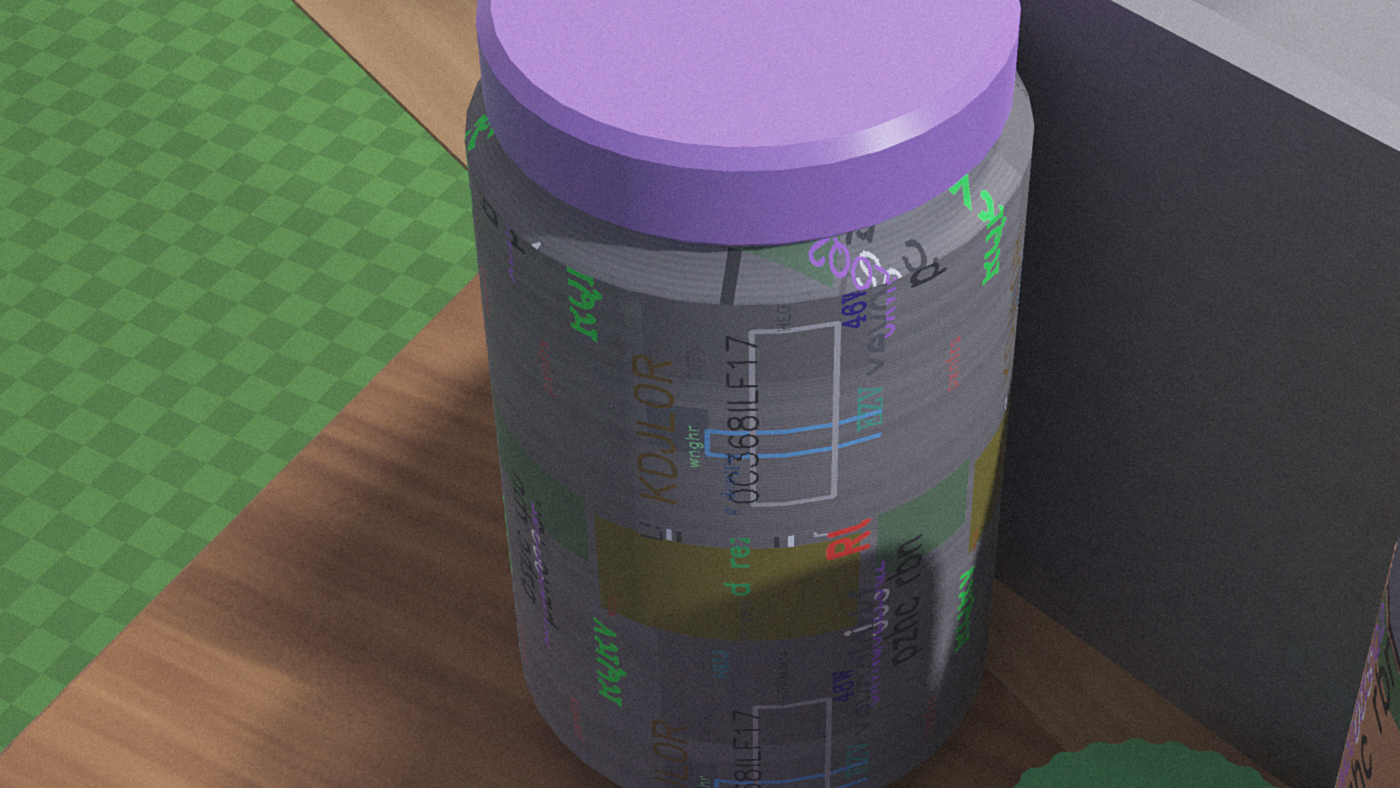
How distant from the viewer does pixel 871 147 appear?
28.9 centimetres

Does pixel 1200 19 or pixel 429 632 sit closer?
pixel 1200 19

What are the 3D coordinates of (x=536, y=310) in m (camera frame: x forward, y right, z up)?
(0.314, -0.021, 0.011)

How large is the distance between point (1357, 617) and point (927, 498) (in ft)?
0.211

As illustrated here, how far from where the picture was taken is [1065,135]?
340mm

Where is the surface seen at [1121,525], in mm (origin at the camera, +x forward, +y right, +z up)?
(375, 64, -20)

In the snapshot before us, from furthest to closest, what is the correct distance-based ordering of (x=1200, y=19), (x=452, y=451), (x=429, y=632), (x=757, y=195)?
1. (x=452, y=451)
2. (x=429, y=632)
3. (x=1200, y=19)
4. (x=757, y=195)

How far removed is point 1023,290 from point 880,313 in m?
0.067

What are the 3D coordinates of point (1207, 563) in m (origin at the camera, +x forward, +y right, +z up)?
(0.364, 0.074, -0.025)

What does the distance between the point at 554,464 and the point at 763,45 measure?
6.6 centimetres

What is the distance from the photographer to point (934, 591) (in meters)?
0.347

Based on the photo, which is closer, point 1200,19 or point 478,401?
point 1200,19

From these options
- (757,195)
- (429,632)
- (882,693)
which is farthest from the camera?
(429,632)

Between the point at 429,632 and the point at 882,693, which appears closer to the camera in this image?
the point at 882,693

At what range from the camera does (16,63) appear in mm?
2109

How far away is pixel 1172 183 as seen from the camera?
329mm

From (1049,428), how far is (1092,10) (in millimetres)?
76

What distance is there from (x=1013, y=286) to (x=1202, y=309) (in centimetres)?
2.9

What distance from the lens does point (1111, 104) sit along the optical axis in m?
0.330

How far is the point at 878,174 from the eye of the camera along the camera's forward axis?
0.956 feet

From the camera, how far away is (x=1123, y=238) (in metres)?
0.342

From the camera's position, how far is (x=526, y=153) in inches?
11.90

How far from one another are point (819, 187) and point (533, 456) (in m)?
0.067
